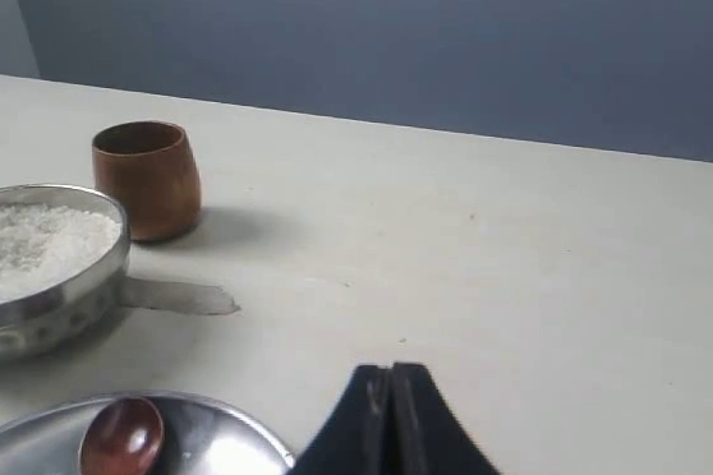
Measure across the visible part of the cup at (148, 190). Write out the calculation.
Real size ≈ 9.6 cm
Endpoints: (135, 121), (159, 240)
Size in the image = √((159 - 135)² + (240 - 121)²) = 121 px
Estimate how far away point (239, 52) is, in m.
0.985
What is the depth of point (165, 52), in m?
1.027
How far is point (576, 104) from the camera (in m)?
0.880
